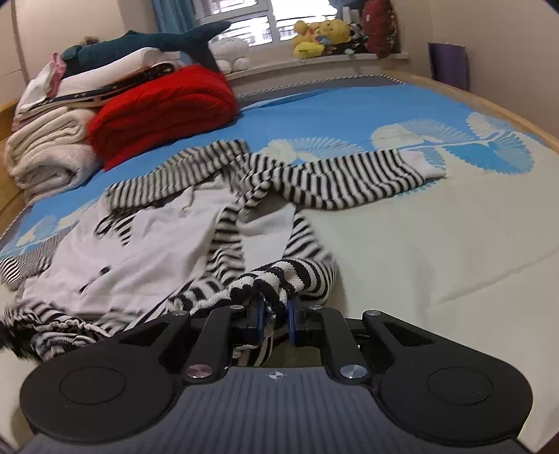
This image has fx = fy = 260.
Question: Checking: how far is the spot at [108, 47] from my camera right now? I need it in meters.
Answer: 0.724

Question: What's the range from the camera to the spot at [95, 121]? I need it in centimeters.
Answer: 72.6

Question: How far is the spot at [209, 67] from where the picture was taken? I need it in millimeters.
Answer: 878

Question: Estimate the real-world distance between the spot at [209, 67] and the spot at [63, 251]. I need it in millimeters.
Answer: 876

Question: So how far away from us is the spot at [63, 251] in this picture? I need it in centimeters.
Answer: 42.5

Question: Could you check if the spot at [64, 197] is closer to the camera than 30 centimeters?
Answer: Nope

